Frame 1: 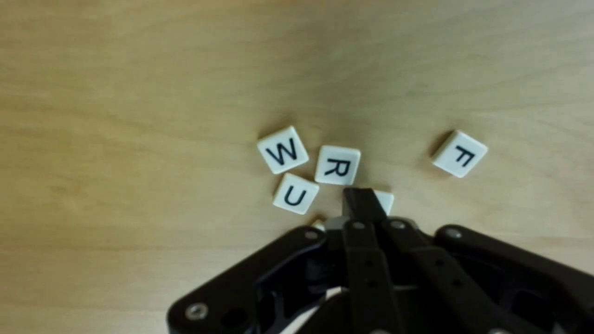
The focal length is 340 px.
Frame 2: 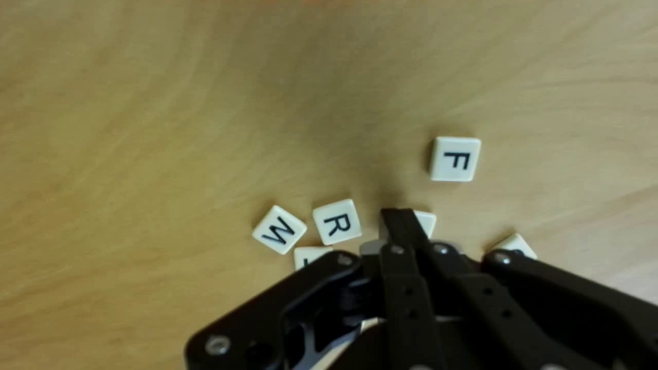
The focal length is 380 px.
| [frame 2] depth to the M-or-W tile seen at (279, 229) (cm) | 16.7 |
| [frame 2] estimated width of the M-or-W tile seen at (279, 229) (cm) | 1.9 |
